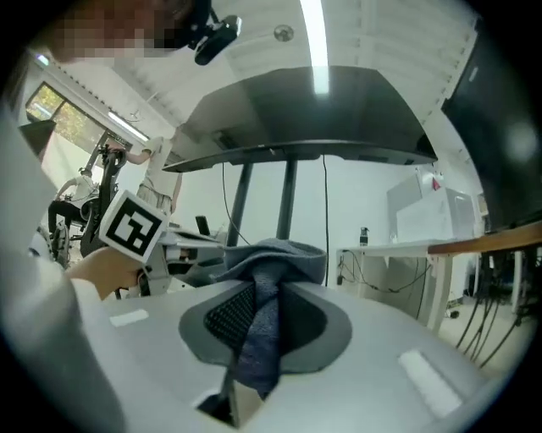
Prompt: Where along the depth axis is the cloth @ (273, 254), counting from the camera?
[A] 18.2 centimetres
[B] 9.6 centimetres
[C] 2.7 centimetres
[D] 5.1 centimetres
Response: [B] 9.6 centimetres

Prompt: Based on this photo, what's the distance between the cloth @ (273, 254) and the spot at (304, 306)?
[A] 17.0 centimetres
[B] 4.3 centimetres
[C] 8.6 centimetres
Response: [B] 4.3 centimetres

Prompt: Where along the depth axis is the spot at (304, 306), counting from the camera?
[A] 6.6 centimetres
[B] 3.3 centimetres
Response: [A] 6.6 centimetres

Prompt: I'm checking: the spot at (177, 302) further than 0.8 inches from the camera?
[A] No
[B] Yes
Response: [B] Yes

